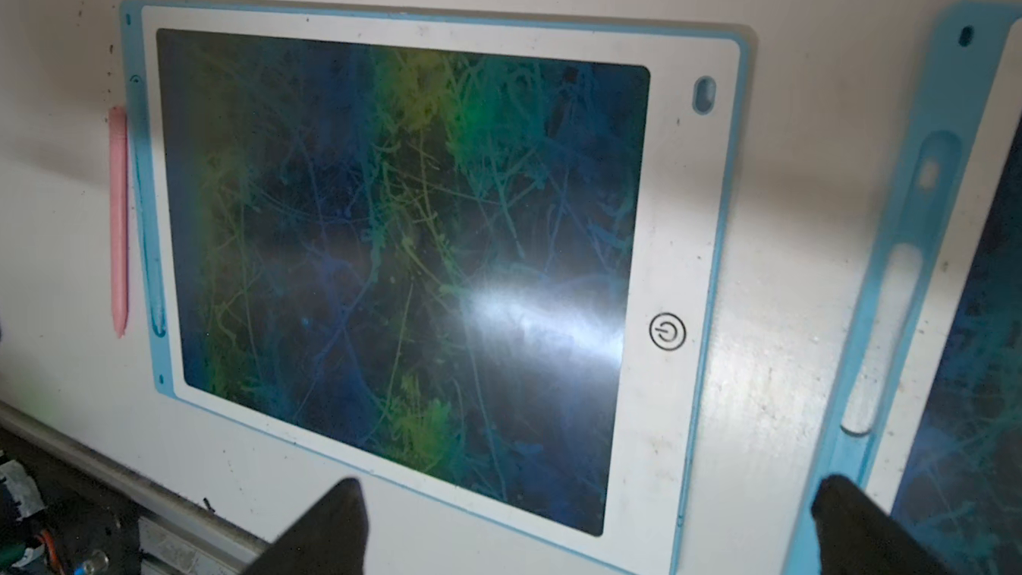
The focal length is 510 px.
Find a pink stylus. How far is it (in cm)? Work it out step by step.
Location: (115, 112)
Endpoints: (117, 106), (119, 336)
Span in pixels = sqrt((119 - 117)**2 + (336 - 106)**2) = 230 px
Real span ~ 12.2 cm
Distance = focal length * real span / span in pixels = 510 * 12.2 / 230 = 27.1 cm
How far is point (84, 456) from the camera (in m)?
0.323
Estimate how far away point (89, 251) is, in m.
0.288
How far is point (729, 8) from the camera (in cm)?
15.9
